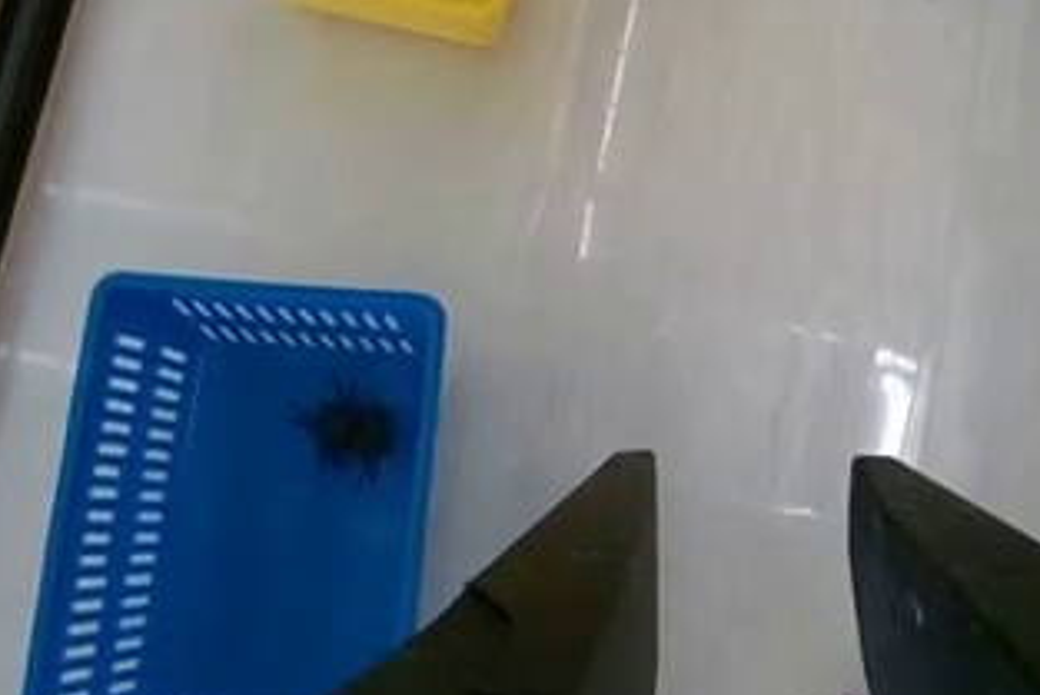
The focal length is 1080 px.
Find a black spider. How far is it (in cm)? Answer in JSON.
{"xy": [353, 423], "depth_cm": 38.4}
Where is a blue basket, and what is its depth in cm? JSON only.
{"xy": [234, 547], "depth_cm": 37.8}
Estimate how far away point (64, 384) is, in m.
0.392
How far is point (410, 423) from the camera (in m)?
0.383
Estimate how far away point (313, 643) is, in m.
0.372
